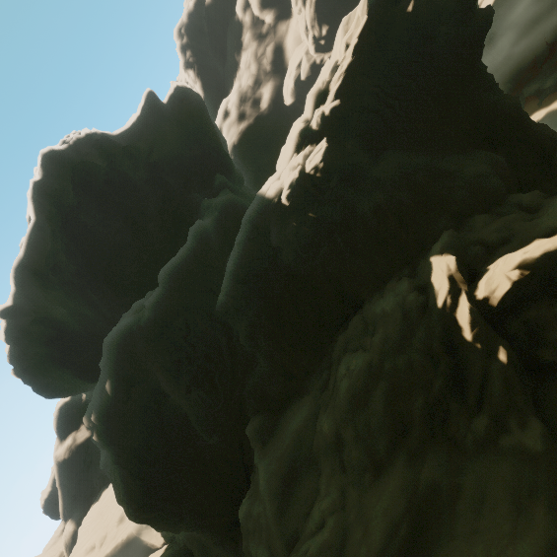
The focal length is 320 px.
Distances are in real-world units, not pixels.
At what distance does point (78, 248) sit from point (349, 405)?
34.7 m

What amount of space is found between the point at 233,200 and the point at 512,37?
31198mm

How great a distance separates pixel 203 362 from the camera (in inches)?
906

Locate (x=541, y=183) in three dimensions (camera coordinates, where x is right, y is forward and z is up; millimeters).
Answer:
(15048, 18125, 5388)

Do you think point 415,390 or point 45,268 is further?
point 45,268

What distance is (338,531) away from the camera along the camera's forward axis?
44.0ft

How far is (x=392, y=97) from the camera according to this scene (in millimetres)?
20539

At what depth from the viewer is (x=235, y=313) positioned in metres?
23.6

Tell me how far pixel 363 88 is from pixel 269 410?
886 inches

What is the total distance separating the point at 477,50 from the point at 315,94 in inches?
382

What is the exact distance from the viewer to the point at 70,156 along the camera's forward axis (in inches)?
1555

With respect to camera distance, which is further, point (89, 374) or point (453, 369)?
point (89, 374)

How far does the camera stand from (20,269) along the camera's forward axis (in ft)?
122

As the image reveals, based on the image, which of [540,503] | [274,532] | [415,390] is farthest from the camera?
[274,532]

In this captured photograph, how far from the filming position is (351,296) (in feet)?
66.9

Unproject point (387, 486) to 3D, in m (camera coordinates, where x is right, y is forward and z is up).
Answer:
(4.60, 13.07, -8.76)

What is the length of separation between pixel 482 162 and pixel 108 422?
96.0 feet

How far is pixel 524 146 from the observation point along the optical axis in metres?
18.7

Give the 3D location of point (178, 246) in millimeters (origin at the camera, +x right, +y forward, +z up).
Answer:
(-12155, 38643, 3807)

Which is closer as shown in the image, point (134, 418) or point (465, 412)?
point (465, 412)

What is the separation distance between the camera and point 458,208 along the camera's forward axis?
16.8 meters

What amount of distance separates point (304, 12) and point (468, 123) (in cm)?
5623

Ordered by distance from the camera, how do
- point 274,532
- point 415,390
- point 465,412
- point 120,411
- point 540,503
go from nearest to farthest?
point 540,503 → point 465,412 → point 415,390 → point 274,532 → point 120,411
